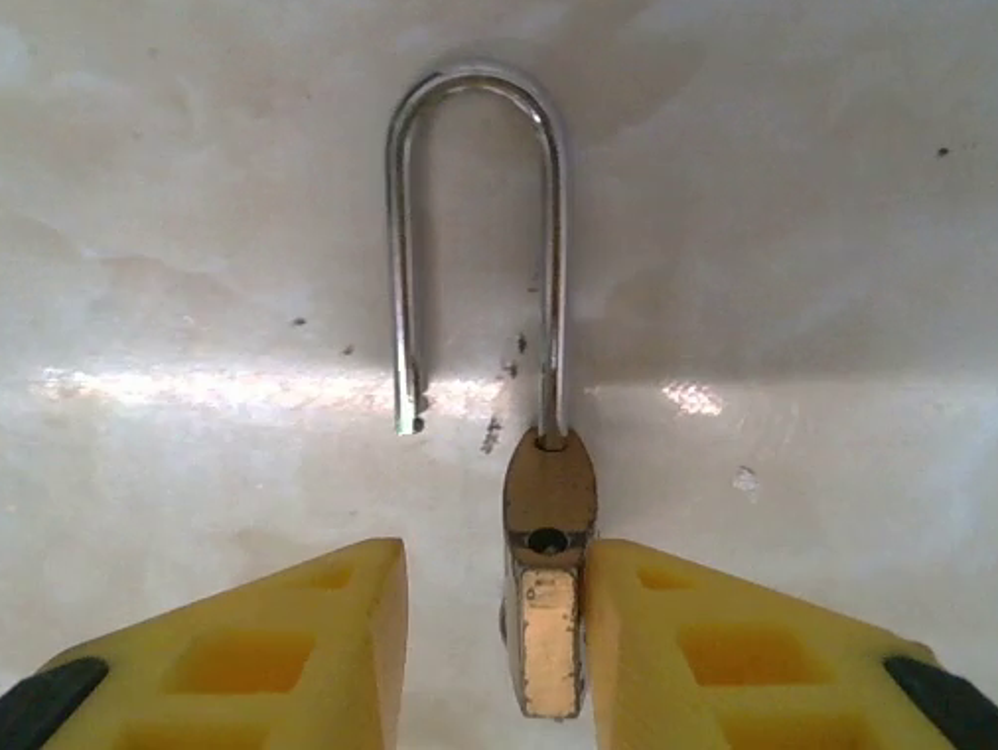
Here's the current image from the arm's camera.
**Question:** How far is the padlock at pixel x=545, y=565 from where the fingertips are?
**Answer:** That's about 0.6 centimetres.

